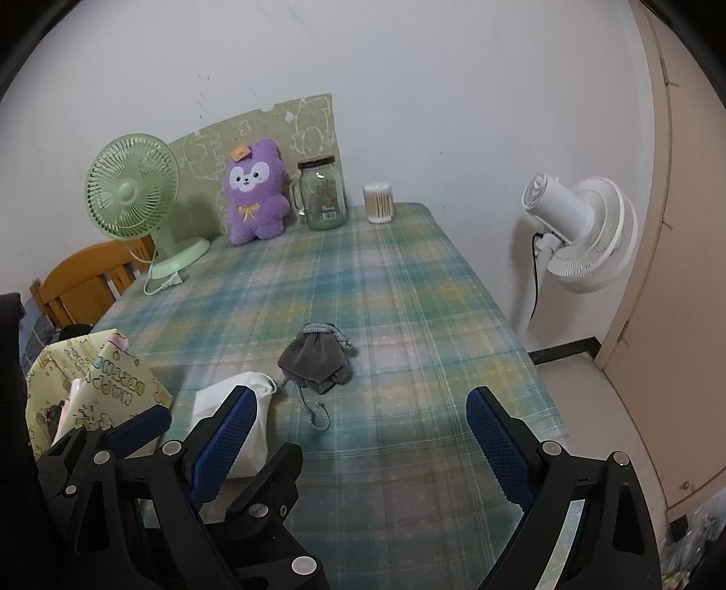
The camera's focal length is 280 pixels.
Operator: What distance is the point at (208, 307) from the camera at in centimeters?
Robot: 36 cm
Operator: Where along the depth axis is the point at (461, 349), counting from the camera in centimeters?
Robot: 24 cm
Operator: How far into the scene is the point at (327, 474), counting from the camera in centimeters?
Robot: 17 cm
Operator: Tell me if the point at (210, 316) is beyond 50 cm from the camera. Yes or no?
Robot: no
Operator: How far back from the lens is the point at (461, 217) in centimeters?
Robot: 63 cm
